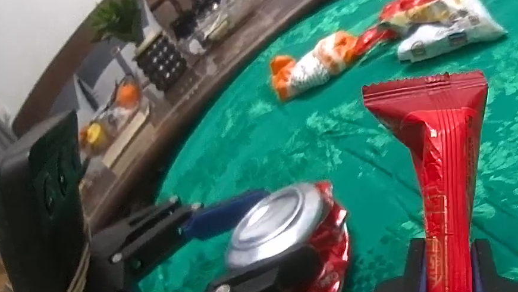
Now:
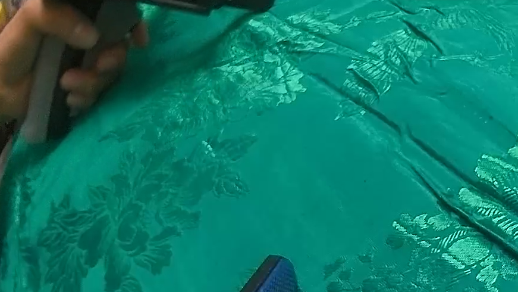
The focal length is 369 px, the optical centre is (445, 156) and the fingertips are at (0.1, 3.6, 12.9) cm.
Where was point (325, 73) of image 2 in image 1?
[353, 147]
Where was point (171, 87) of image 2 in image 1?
[264, 173]
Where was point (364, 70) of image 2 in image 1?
[375, 142]
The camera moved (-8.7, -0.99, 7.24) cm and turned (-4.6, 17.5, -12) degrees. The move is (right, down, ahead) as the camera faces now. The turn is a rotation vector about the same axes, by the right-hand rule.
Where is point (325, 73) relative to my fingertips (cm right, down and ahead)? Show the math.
Same point in image 1: (353, 147)
Lens distortion: small
Without the rotation = (353, 147) rotated by (4.6, -17.5, 12) degrees = (227, 79)
Parallax in x = 227 - 325 = -98 px
Pixels from centre = 227 - 445 = -218 px
Depth = (focal length × move right - pixels from centre × move ahead) / parallax = (369 × (-8.7) - (-218) × 7.24) / (-98) = (-3210.3 - (-1578.32)) / (-98) = -1631.98 / (-98) = 16.7 cm
Right of the camera ≈ -5.7 cm
Down from the camera ≈ -4.0 cm
Offset = (right, down, depth) - fingertips = (-5.7, -4.0, 16.7) - (0.1, 3.6, 12.9) = (-5.8, -7.6, 3.8) cm
Between the fingers? no
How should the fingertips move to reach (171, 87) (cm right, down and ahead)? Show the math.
Same point in image 1: (264, 173)
Lens distortion: too large to triangulate
Depth ≈ 17.4 cm
Right of the camera ≈ -16.6 cm
Down from the camera ≈ -4.1 cm
Offset = (right, down, depth) - fingertips = (-16.6, -4.1, 17.4) - (0.1, 3.6, 12.9) = (-16.7, -7.7, 4.5) cm
Between the fingers? no
